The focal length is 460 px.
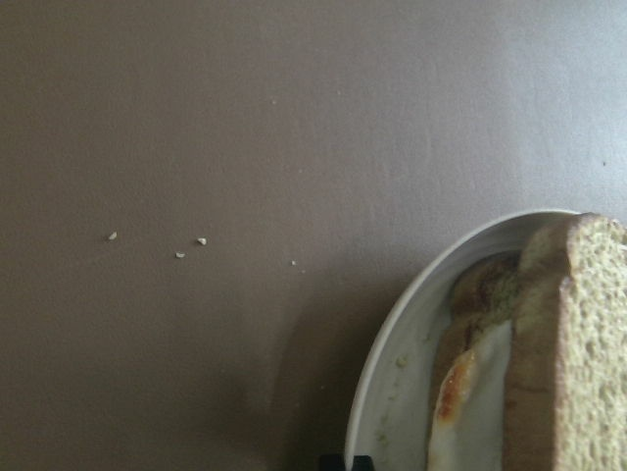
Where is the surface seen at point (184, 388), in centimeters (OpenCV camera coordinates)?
(-4.3, 4.9, 15.1)

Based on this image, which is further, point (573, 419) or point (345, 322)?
point (345, 322)

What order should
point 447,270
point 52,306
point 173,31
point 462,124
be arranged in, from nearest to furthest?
point 52,306, point 173,31, point 447,270, point 462,124

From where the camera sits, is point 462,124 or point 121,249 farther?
point 462,124

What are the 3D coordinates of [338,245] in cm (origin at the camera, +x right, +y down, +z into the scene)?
(1.0, 0.3, 18.2)

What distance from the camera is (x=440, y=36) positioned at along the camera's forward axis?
218 millimetres

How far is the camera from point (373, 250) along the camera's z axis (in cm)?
18.9

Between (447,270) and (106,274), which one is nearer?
(106,274)

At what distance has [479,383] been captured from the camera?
0.16 meters

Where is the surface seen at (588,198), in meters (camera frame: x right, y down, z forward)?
(0.155, -0.022, 0.256)

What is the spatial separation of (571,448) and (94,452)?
143mm

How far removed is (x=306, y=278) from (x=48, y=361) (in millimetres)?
88

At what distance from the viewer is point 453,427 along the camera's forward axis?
15.6 centimetres

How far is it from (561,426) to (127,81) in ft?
0.57

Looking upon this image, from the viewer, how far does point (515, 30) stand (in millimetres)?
243

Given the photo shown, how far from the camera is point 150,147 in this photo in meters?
0.15

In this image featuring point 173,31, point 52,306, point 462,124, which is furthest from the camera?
point 462,124

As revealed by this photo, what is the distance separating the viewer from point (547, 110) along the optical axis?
0.813ft

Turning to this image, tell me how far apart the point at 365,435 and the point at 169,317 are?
0.282 feet

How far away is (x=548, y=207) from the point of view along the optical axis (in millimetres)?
240

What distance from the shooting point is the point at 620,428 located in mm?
153

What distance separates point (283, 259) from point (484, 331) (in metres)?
0.08

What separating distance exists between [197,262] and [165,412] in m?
0.05
